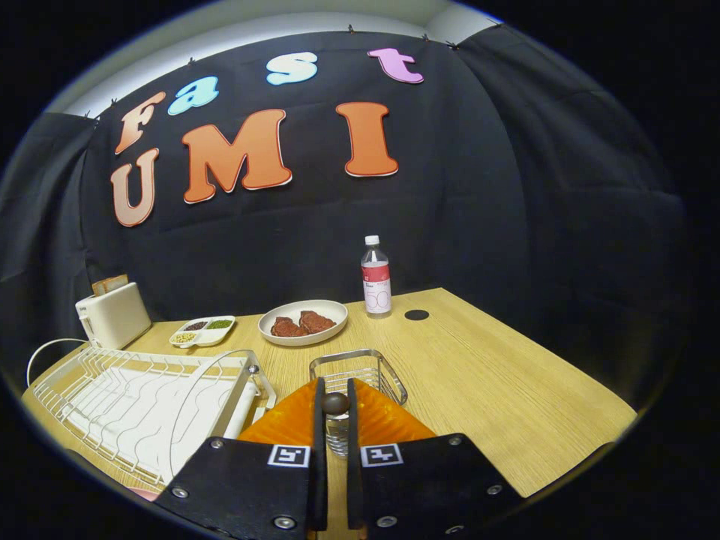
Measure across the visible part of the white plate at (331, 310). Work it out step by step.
Real span ≈ 18.2 cm
Edges: (259, 330), (347, 315)
Apparent span = √((347 − 259)² + (330 − 315)²) = 89 px
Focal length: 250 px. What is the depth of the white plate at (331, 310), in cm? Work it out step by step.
Distance = focal length × real span / apparent span = 250 × 18.2 / 89 = 51.1 cm
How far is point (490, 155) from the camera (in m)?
0.562
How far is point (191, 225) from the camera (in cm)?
61.9
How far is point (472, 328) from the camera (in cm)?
38.0
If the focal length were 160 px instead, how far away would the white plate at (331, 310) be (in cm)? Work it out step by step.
Distance = focal length × real span / apparent span = 160 × 18.2 / 89 = 32.7 cm
